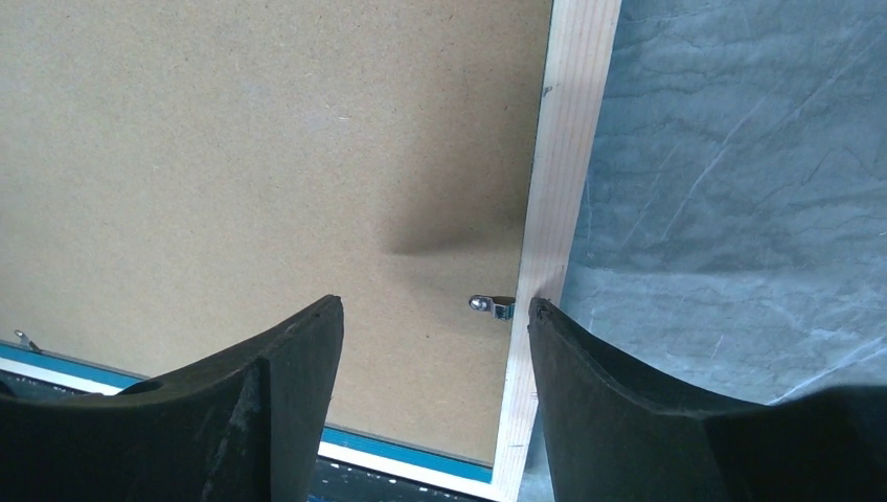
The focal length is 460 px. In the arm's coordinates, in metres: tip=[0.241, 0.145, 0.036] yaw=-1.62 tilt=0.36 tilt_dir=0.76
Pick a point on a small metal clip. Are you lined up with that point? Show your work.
Small metal clip: pixel (484, 303)
Spot straight below the gripper: (453, 263)
Gap right in the picture: about 0.013 m
Gap up in the picture: about -0.016 m
Picture right, in the arm's axes = (cos(yaw), sin(yaw)) = (cos(-1.62), sin(-1.62)) = (-0.049, -0.999)
Picture up, in the arm's axes = (-sin(yaw), cos(yaw)) = (0.999, -0.049)
Move = gap right * picture right + gap up * picture up = 0.013 * (-0.049, -0.999) + (-0.016) * (0.999, -0.049) = (-0.017, -0.012) m
New position = tip + move = (0.241, 0.145) + (-0.017, -0.012) = (0.224, 0.133) m
Distance to move = sqrt((-0.017)^2 + (-0.012)^2) = 0.021 m
Lined up (within 0.02 m)? 0.021 >= 0.02, so no
